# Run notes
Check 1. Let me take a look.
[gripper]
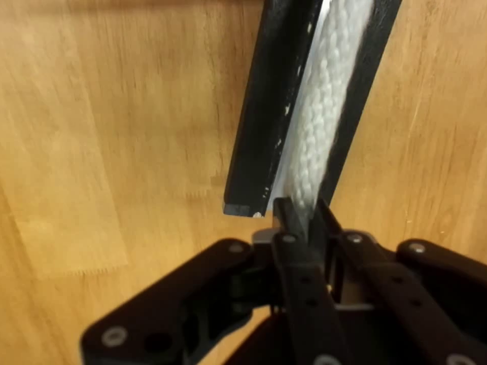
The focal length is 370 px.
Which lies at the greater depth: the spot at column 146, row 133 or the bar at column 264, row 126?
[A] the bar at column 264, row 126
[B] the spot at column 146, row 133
[B] the spot at column 146, row 133
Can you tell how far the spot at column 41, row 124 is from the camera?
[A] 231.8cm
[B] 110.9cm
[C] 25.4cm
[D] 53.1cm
[C] 25.4cm
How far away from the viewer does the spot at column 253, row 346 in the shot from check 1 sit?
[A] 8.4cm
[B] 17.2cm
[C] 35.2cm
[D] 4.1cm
[A] 8.4cm
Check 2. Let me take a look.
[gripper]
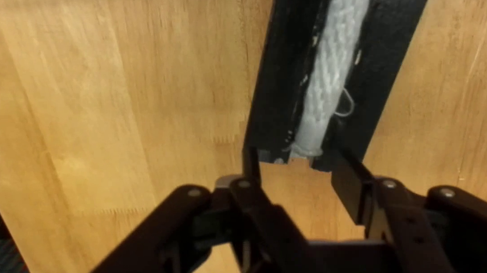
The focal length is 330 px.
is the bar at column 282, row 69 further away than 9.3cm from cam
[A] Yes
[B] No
[A] Yes
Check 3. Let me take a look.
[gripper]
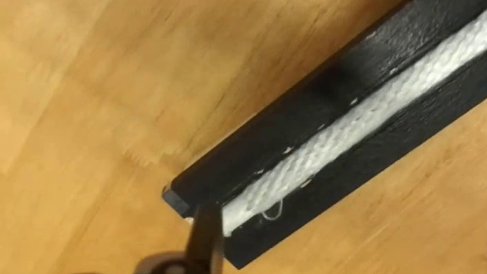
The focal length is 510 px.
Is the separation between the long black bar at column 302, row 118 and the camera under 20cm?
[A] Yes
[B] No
[B] No
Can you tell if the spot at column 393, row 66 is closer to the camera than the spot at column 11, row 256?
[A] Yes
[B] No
[A] Yes
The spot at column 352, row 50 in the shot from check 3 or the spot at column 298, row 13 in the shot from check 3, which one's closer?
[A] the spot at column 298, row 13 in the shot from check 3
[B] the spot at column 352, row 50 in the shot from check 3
[B] the spot at column 352, row 50 in the shot from check 3
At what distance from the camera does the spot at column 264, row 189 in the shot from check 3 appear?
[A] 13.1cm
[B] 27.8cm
[B] 27.8cm
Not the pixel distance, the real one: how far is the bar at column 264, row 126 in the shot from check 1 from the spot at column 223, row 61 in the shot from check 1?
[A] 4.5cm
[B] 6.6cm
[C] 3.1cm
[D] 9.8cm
[B] 6.6cm
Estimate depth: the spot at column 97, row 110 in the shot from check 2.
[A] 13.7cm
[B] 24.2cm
[B] 24.2cm
